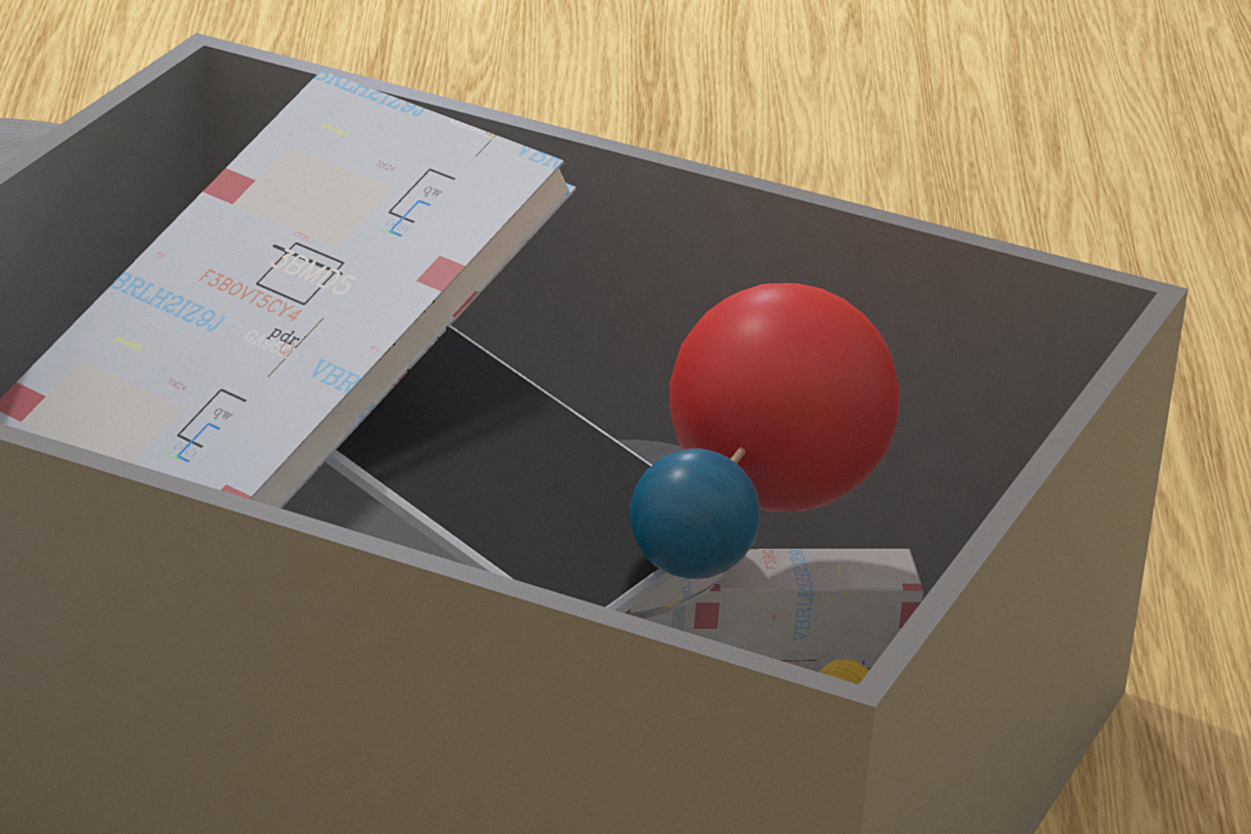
Prompt: Report the point-to-point distance between the ball seen at (695, 514) and the book seen at (291, 293).
Response: About 0.18 m apart.

Prompt: What's the depth of the book seen at (291, 293) in this frame?
Response: 1.30 m or so.

Prompt: Find the depth of the phone seen at (504, 477).
Response: 1.27 m, roughly.

Prompt: How far does the camera sit from the ball seen at (695, 514)?
Response: Maybe 1.21 m.

Prompt: Distance between the phone seen at (504, 477) and point (280, 795) please
Response: I get 0.15 m.

Prompt: From the camera's point of view, is point (128, 593) more than 0.72 m away?
Response: Yes.

Prompt: How far from the camera would you say point (901, 335) is?
Response: Estimated at 1.36 m.

